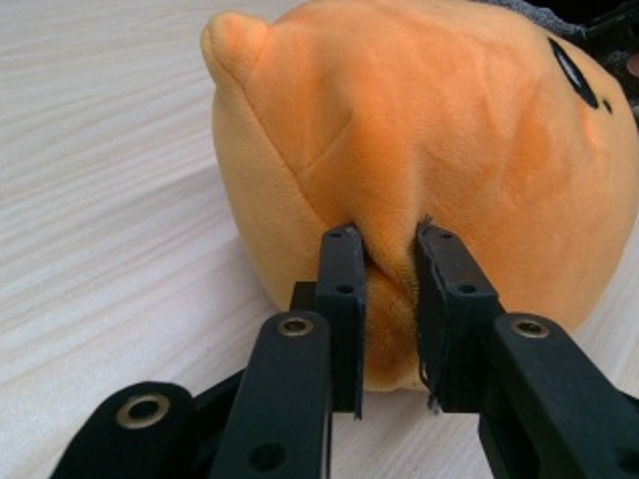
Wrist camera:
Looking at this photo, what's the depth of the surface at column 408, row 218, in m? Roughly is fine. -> I'd estimate 0.10 meters.
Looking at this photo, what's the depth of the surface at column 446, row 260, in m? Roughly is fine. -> I'd estimate 0.08 meters.
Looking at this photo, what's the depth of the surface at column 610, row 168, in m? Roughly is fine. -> I'd estimate 0.13 meters.
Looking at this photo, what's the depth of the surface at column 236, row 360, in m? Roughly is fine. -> I'd estimate 0.15 meters.
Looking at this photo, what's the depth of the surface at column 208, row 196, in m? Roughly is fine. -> I'd estimate 0.20 meters.
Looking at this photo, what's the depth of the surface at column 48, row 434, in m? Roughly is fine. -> I'd estimate 0.13 meters.
